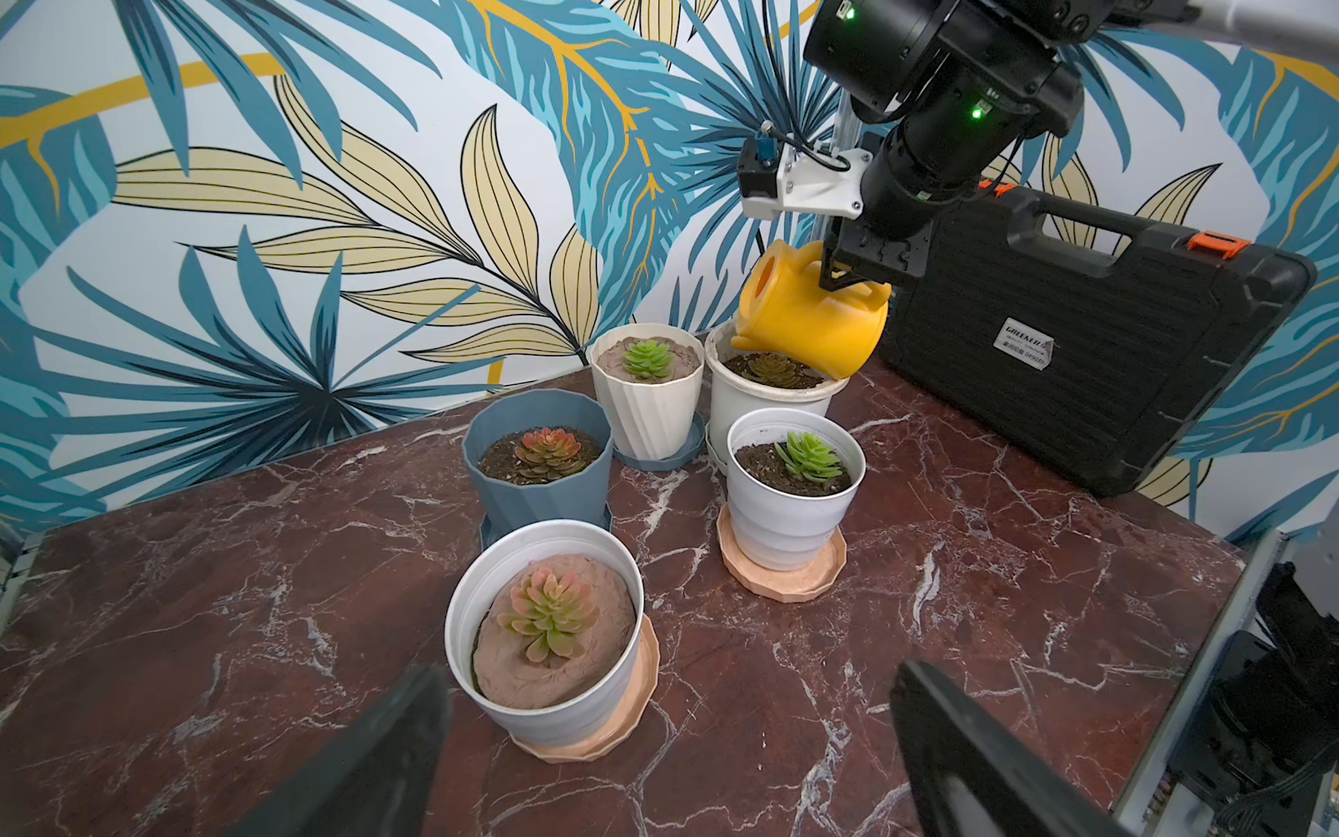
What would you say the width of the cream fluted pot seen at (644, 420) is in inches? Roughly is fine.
5
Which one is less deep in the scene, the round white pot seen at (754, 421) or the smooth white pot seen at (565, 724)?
smooth white pot
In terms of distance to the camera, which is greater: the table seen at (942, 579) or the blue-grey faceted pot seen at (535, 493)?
table
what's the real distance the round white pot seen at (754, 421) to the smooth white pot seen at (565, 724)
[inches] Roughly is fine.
12
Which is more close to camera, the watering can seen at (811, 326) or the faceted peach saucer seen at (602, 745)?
faceted peach saucer
